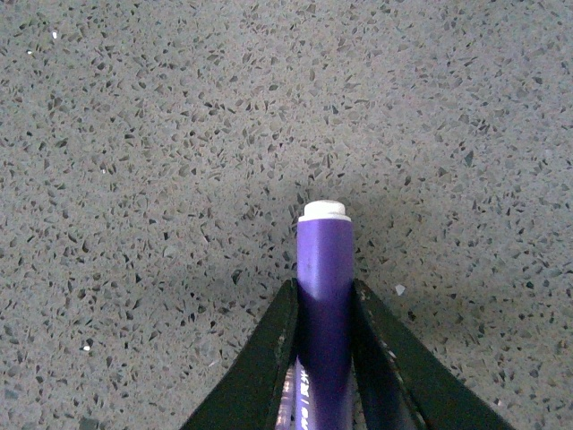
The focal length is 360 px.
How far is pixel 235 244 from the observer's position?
110mm

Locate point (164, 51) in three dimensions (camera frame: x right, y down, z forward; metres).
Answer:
(-0.042, -0.058, 0.121)

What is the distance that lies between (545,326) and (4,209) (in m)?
0.172

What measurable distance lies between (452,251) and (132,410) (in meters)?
0.106

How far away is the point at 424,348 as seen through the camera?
0.071m

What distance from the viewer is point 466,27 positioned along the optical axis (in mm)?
118

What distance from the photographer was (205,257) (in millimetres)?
110

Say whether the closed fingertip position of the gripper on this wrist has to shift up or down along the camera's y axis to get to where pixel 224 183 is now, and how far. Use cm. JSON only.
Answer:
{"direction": "up", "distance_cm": 3.3}

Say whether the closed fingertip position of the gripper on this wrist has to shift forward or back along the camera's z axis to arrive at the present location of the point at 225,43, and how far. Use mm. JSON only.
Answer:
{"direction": "forward", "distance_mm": 19}

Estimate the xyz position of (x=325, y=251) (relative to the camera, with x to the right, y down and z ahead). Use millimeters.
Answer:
(10, 8, 95)

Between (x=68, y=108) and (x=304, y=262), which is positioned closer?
(x=304, y=262)

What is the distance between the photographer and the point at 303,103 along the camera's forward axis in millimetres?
116

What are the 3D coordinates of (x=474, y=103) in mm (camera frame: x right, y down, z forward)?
(60, -38, 114)

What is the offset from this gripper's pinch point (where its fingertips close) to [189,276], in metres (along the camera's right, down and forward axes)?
(-0.039, -0.004, 0.008)

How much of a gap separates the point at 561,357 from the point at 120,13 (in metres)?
0.179

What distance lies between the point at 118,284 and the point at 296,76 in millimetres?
88

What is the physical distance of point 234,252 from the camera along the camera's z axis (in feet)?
0.360

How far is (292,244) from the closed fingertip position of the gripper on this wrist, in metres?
0.017

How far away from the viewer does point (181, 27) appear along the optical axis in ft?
0.403

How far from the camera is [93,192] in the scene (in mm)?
115

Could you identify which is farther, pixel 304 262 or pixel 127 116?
pixel 127 116

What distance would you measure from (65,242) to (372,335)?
0.097m

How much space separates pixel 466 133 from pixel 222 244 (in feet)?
0.277

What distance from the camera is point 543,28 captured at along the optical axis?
4.59 inches
